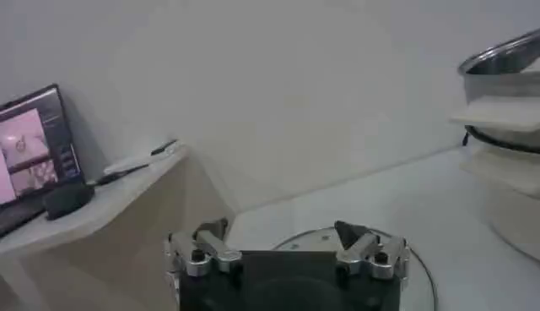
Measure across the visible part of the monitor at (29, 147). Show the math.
True span ≈ 23.0 cm
Edges: (17, 100), (42, 191)
Apparent span = √((42 - 17)² + (191 - 100)²) = 94 px
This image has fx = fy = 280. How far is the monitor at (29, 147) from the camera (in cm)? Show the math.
Distance from the camera = focal length · true span / apparent span = 280 · 23.0 / 94 = 68.5 cm
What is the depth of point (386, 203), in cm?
52.6
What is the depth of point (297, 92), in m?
0.618
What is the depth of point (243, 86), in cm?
62.6
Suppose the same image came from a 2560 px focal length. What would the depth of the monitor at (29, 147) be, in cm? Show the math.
Distance from the camera = focal length · true span / apparent span = 2560 · 23.0 / 94 = 626.4 cm
